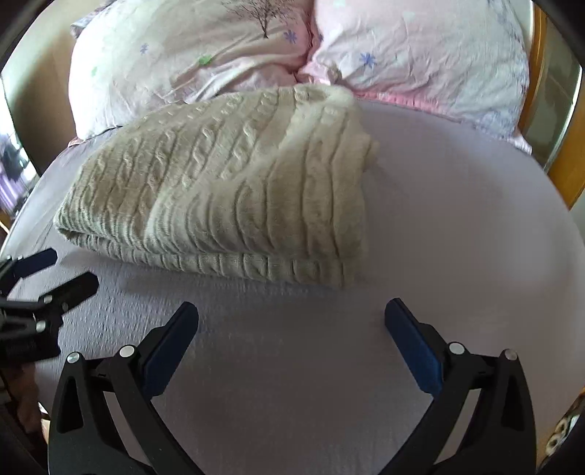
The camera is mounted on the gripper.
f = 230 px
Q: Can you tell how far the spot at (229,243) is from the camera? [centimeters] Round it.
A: Approx. 9cm.
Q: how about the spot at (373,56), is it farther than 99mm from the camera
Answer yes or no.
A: Yes.
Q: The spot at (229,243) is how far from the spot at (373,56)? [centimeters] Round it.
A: Approx. 33cm.
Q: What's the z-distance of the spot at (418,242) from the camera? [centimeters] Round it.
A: Approx. 13cm.
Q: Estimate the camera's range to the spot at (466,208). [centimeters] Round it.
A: Approx. 15cm.
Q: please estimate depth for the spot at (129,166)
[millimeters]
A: Approx. 115mm.
